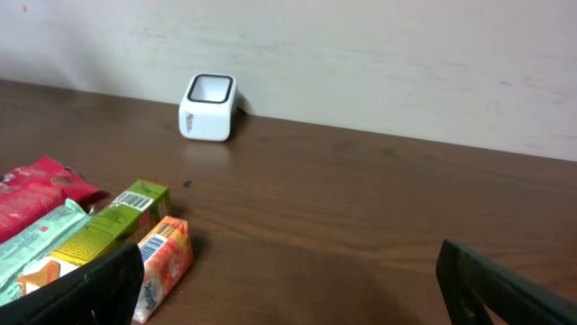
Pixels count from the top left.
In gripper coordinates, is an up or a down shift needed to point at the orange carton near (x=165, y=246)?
Down.
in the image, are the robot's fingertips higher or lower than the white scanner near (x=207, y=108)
Lower.
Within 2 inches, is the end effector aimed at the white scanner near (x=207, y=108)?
No.
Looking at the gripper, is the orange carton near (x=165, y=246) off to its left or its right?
Left.
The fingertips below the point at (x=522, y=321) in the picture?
No.
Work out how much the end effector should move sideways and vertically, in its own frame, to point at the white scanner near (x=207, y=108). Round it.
13 centimetres to the left; 5 centimetres down.
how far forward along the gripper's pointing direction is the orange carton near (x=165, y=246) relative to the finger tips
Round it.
12 centimetres.
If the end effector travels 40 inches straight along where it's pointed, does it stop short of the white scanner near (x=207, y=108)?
No.
